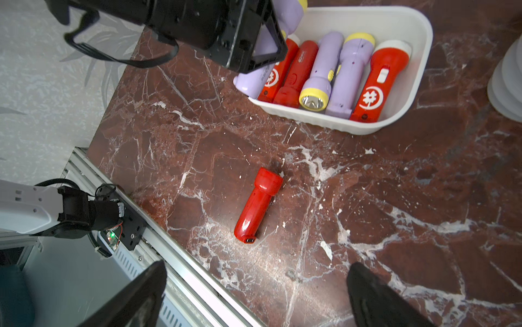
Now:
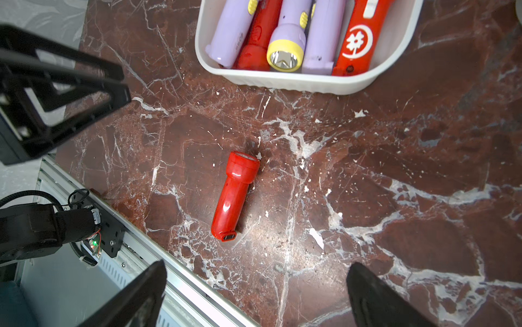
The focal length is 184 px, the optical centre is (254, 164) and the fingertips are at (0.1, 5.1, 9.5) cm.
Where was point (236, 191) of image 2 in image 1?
[261, 201]
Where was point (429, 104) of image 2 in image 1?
[424, 151]
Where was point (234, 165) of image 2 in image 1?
[263, 178]
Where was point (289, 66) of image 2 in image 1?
[316, 107]
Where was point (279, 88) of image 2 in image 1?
[304, 122]
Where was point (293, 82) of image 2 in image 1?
[318, 120]
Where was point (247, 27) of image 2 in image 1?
[282, 72]
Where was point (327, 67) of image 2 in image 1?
[346, 112]
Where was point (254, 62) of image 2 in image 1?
[287, 100]
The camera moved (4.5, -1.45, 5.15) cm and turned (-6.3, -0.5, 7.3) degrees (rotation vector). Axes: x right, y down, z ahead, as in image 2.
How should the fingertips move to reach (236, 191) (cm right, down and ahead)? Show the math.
Same point in image 1: (261, 201)
Lens distortion: small
Corrected for the turn = (261, 201) rotated by (6.3, 0.5, -7.3) degrees = (266, 179)
Shift in x = 266 − 236 = 30 px
Pixels from centre = 266 − 254 = 12 px
Depth = (focal length × move right − pixels from centre × move ahead) / shift = (184 × 4.5 − 12 × 5.15) / 30 = (828 − 61.8) / 30 = 766.2 / 30 = 25.5 cm
Right of the camera ≈ -2.6 cm
Down from the camera ≈ 3.5 cm
Offset = (right, down, depth) − fingertips = (-2.6, 3.5, 25.5) − (0.1, 5.1, 9.5) = (-2.7, -1.6, 16.0) cm
Between the fingers? no
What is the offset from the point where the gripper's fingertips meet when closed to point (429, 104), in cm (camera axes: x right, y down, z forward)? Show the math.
Same point in image 1: (424, 151)
Lens distortion: small
Corrected for the turn = (424, 151) rotated by (6.3, 0.5, -7.3) degrees = (426, 108)
Shift in y = 108 − 104 = 4 px, too small to triangulate
Depth ≈ 20.4 cm
Right of the camera ≈ 19.5 cm
Down from the camera ≈ -6.2 cm
Offset = (right, down, depth) − fingertips = (19.5, -6.2, 20.4) − (0.1, 5.1, 9.5) = (19.4, -11.3, 10.9) cm
Between the fingers? no
